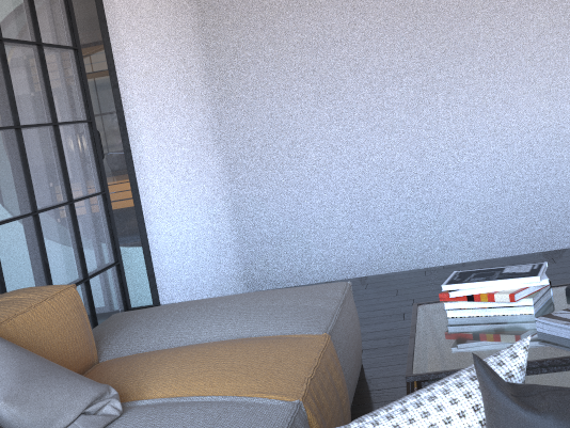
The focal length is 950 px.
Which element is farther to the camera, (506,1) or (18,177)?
(506,1)

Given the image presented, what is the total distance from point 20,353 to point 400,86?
3845 mm

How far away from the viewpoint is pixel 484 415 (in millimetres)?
935

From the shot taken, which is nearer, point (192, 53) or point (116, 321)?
point (116, 321)

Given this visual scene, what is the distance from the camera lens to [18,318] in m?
2.62

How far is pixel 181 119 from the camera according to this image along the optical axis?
5.86 metres

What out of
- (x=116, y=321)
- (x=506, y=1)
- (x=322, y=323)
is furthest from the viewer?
(x=506, y=1)

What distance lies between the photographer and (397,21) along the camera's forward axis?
559 centimetres

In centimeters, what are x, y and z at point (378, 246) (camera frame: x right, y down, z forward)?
(57, 20, 577)

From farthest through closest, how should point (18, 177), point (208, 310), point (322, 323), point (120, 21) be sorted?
1. point (120, 21)
2. point (18, 177)
3. point (208, 310)
4. point (322, 323)

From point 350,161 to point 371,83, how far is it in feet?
1.57

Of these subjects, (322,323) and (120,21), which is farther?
(120,21)

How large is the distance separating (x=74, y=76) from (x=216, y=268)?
1.69m

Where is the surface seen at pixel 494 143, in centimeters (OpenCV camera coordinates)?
(123, -41, 559)

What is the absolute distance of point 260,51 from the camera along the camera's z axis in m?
5.74

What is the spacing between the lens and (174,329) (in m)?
3.22

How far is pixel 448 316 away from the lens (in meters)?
2.64

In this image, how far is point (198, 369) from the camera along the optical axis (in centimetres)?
251

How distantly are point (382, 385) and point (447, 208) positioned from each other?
236 cm

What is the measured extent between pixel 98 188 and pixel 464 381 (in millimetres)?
4086

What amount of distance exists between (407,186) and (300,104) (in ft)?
2.66

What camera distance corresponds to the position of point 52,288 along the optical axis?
2968 millimetres

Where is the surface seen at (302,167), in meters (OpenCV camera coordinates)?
(0.11, -0.29, 5.78)
